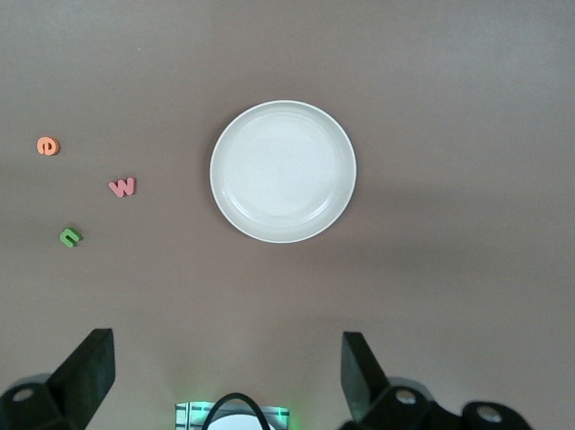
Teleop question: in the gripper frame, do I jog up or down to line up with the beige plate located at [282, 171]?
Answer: Up.
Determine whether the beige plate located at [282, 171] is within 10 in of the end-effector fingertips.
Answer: No.
